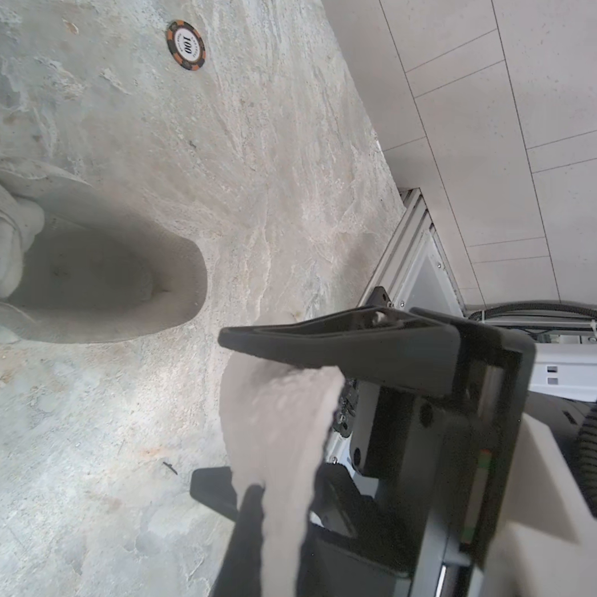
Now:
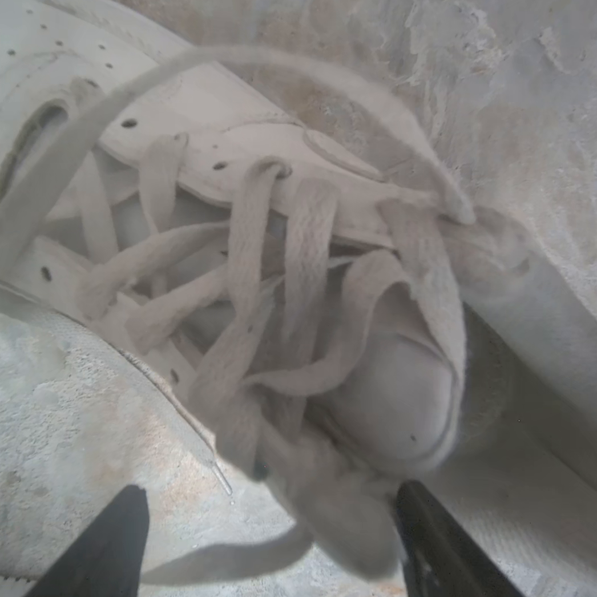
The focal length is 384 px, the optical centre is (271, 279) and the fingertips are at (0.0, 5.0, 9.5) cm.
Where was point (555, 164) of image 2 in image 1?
[146, 147]
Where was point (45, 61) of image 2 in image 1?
out of view
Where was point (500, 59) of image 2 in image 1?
[82, 89]
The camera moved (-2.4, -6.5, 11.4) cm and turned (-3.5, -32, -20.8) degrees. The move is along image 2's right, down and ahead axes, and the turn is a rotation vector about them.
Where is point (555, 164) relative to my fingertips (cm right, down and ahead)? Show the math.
In image 1: (146, 147)
Lens distortion: small
Corrected for the turn = (146, 147) rotated by (3.5, 32, 20.8) degrees = (424, 121)
Parallax in x = 424 − 555 = -131 px
Pixels from centre = 424 − 271 = 153 px
Depth = (focal length × move right − pixels from centre × move ahead) / parallax = (384 × (-2.4) − 153 × 11.4) / (-131) = (-921.6 − 1744.2) / (-131) = -2665.8 / (-131) = 20.3 cm
Right of the camera ≈ 15.1 cm
Down from the camera ≈ -5.7 cm
From the fingertips = (right, down, depth) − fingertips = (15.1, -5.7, 20.3) − (0.0, 5.0, 9.5) = (15.1, -10.7, 10.8) cm
Would the fingertips close on that exact spot? no
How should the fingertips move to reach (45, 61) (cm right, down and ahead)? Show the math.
In image 1: out of view, so can't triangulate
Depth ≈ 12.2 cm
Right of the camera ≈ -7.2 cm
Down from the camera ≈ -6.5 cm
From the fingertips = (right, down, depth) − fingertips = (-7.2, -6.5, 12.2) − (0.0, 5.0, 9.5) = (-7.2, -11.5, 2.7) cm
Would the fingertips close on that exact spot? no
